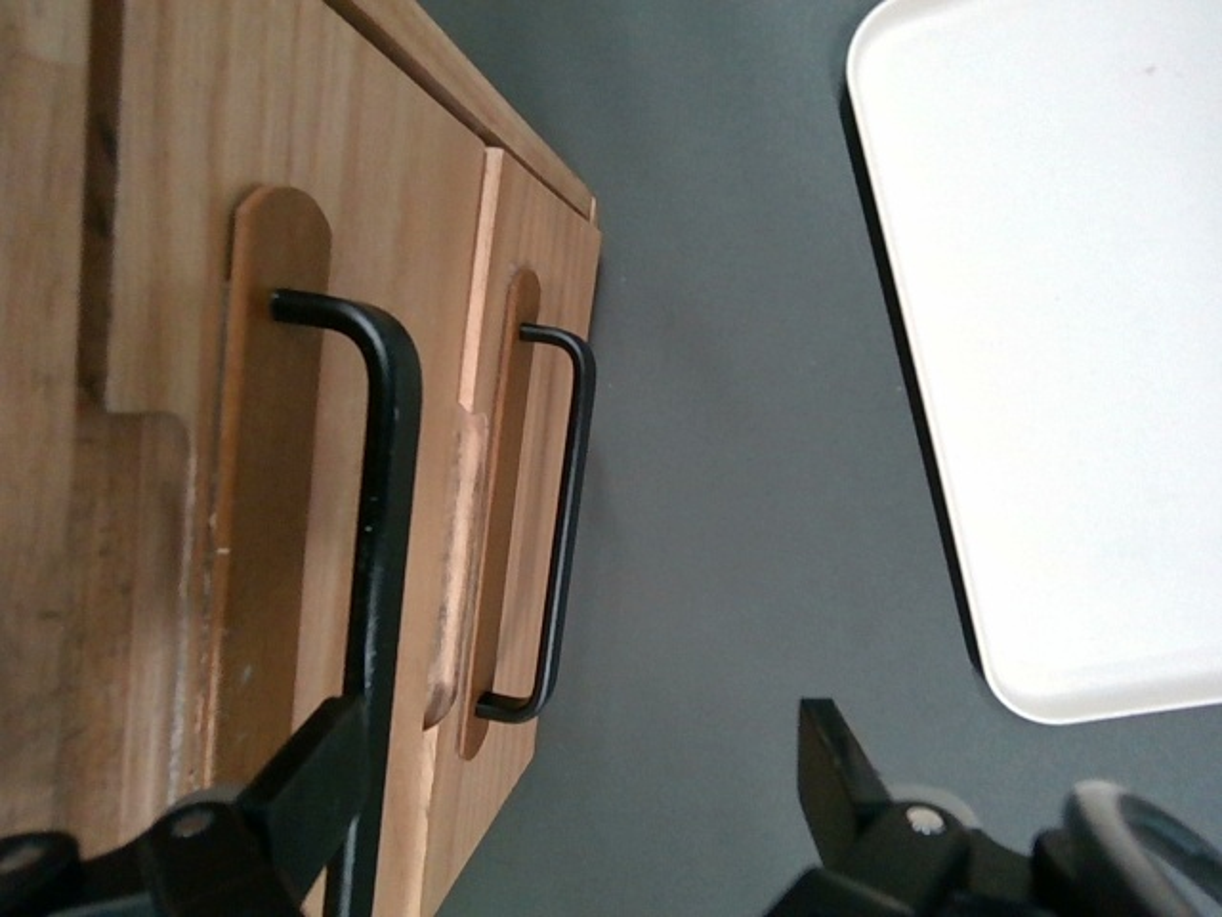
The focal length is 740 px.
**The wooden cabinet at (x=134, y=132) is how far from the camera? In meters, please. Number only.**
0.122

